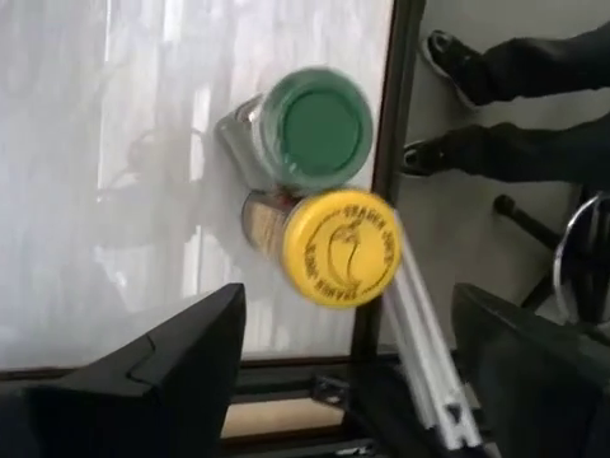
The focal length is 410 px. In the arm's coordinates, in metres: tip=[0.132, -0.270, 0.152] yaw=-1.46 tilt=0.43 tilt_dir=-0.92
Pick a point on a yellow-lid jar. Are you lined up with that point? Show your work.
Yellow-lid jar: at (341, 248)
Going straight down, the gripper lands at: (285, 260)
Gap right in the image ≈ 0.023 m
Gap up in the image ≈ 0.005 m
Image right, in the arm's axes = (cos(yaw), sin(yaw)) = (cos(-1.46), sin(-1.46)) = (0.111, -0.994)
Image up, in the arm's axes = (-sin(yaw), cos(yaw)) = (0.994, 0.111)
Move = gap right × image right + gap up × image up = 0.023 × (0.111, -0.994) + 0.005 × (0.994, 0.111) = (0.008, -0.022) m
Goal = tip + move = (0.132, -0.270) + (0.008, -0.022) = (0.140, -0.292) m
Distance to move = √(0.008² + (-0.022)²) = 0.023 m
Lined up (within 0.02 m)? 0.023 ≥ 0.02, so no
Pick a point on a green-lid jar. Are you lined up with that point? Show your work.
Green-lid jar: at (313, 126)
Going straight down, the gripper lands at: (285, 260)
Gap right in the image ≈ 0.010 m
Gap up in the image ≈ 0.053 m
Image right, in the arm's axes = (cos(yaw), sin(yaw)) = (cos(-1.46), sin(-1.46)) = (0.111, -0.994)
Image up, in the arm's axes = (-sin(yaw), cos(yaw)) = (0.994, 0.111)
Move = gap right × image right + gap up × image up = 0.010 × (0.111, -0.994) + 0.053 × (0.994, 0.111) = (0.054, -0.004) m
Goal = tip + move = (0.132, -0.270) + (0.054, -0.004) = (0.186, -0.274) m
Distance to move = √(0.054² + (-0.004)²) = 0.054 m
Lined up (within 0.02 m)? 0.054 ≥ 0.02, so no
